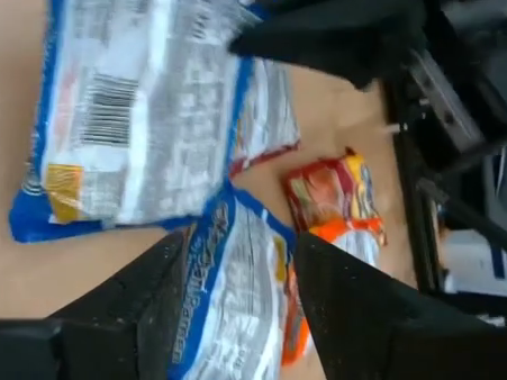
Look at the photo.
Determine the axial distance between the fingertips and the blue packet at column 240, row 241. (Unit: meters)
Around 0.128 m
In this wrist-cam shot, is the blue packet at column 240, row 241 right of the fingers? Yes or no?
Yes
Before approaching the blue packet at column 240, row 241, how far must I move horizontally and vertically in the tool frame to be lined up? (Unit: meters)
0.014 m to the right, 0.070 m down
